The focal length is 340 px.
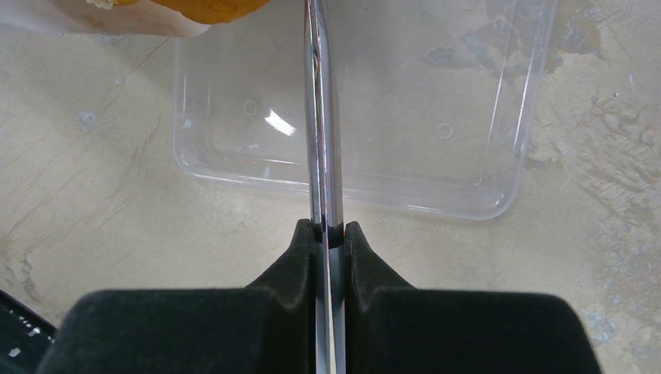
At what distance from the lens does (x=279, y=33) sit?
0.787 feet

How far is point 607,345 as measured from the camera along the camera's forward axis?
25.6cm

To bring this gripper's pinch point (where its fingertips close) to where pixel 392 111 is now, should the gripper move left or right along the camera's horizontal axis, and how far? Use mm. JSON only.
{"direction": "right", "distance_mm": 41}

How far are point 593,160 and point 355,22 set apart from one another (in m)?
0.19

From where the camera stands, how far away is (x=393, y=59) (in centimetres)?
23.6

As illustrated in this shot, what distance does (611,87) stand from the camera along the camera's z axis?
0.23m

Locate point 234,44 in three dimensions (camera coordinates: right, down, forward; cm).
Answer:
(-7.5, -10.8, 24.4)

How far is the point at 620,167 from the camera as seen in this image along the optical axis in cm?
23.4

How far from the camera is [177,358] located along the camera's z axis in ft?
0.10

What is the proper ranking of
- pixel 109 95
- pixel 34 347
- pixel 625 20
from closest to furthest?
1. pixel 625 20
2. pixel 109 95
3. pixel 34 347

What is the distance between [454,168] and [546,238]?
0.09m

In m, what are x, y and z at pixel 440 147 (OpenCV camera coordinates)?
(0.075, -0.032, 0.243)

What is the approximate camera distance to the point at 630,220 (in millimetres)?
239

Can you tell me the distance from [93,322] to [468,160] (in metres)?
0.24

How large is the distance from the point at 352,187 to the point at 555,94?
0.15 metres

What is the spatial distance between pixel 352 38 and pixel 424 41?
5.0 cm

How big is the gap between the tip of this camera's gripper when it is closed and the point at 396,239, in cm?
12.0

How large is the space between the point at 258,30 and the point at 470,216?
0.21 metres

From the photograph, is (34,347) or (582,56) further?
(34,347)

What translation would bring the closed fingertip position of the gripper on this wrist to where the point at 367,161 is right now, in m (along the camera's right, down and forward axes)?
(0.024, -0.038, 0.100)

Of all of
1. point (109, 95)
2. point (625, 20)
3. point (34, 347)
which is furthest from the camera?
point (34, 347)

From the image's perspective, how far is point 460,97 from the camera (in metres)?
0.24

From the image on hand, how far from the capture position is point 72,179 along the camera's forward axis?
27.3 cm

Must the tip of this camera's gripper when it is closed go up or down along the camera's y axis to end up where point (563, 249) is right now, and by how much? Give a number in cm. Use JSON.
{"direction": "down", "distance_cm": 2.7}

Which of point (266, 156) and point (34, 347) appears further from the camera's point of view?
point (34, 347)

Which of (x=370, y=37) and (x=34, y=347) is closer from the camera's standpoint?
(x=370, y=37)

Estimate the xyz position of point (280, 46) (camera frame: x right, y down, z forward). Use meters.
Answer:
(-0.041, -0.105, 0.241)
